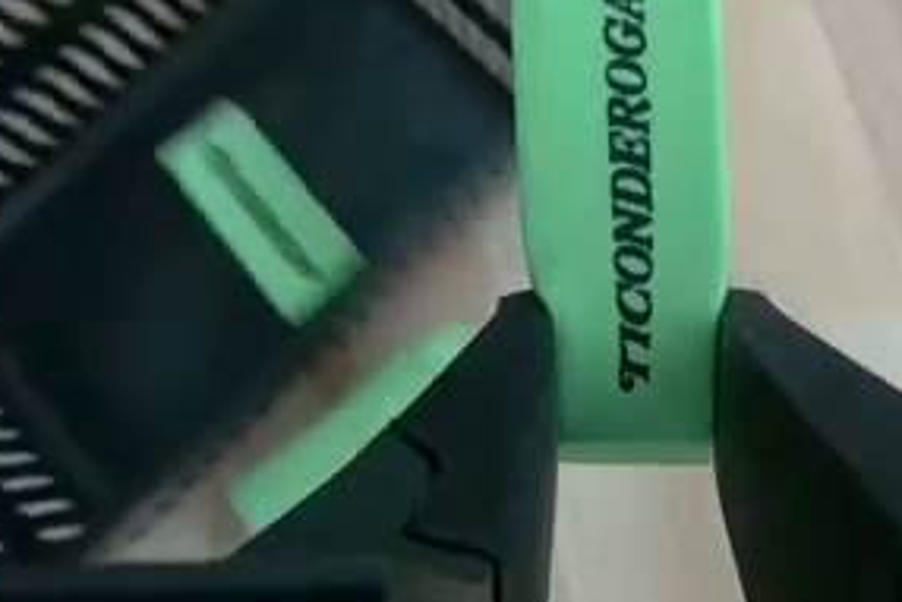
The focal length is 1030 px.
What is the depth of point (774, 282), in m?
0.222
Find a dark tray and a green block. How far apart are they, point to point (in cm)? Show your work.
Dark tray: at (14, 338), depth ~ 23.8 cm
Green block: at (616, 39), depth ~ 9.6 cm
Difference across the image ~ 14.1 cm
Depth difference = 23.8 - 9.6 = 14.2 cm
Total distance = sqrt(difference across the image**2 + depth difference**2) = sqrt(14.1**2 + 14.2**2) = 20.0 cm
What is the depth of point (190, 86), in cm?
25.2
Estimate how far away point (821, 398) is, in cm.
8.0
